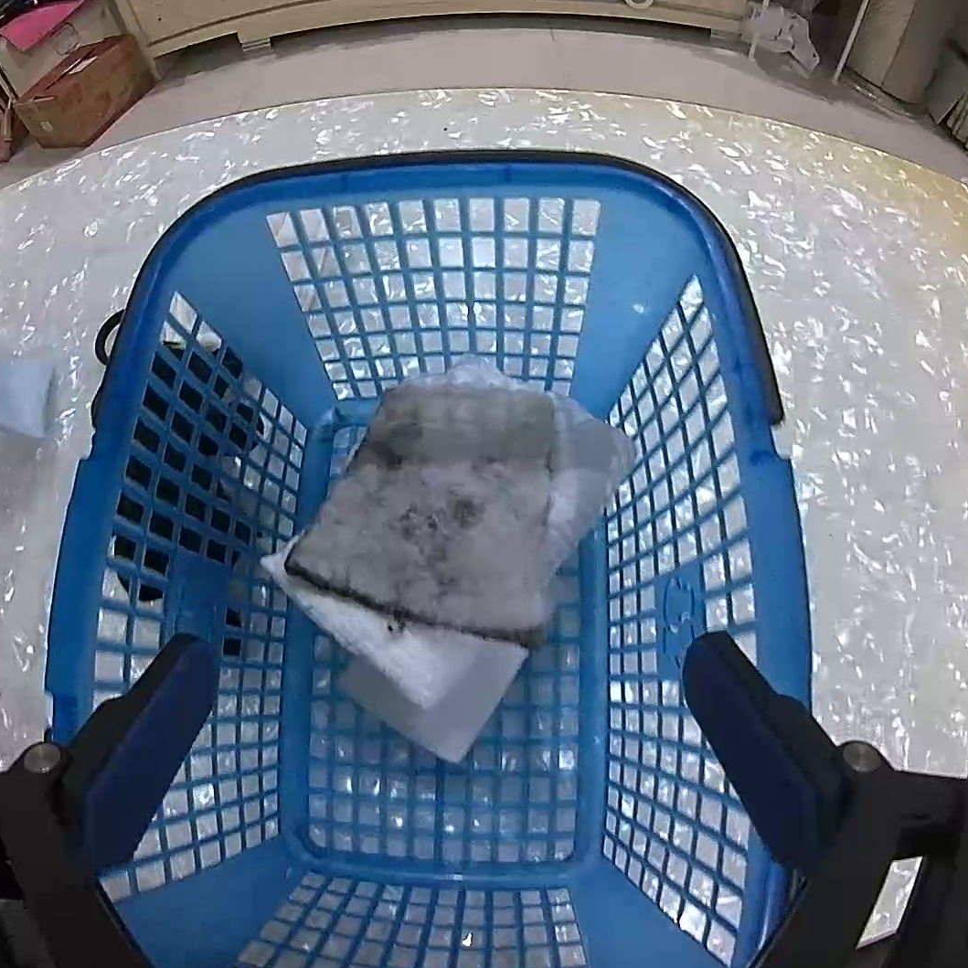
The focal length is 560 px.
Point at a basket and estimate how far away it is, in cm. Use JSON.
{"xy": [318, 877], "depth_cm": 19.1}
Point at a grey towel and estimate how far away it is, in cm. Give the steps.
Position in the image: (430, 531)
Endpoints: (330, 494), (546, 518)
Apparent size = √((546 - 330)² + (518 - 494)²) = 217 px
Real size ≈ 7.7 cm
Depth = focal length · real size / apparent size = 560 · 7.7 / 217 = 19.9 cm
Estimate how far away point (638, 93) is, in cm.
103.3
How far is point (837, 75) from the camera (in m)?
1.046
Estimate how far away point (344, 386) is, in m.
0.256
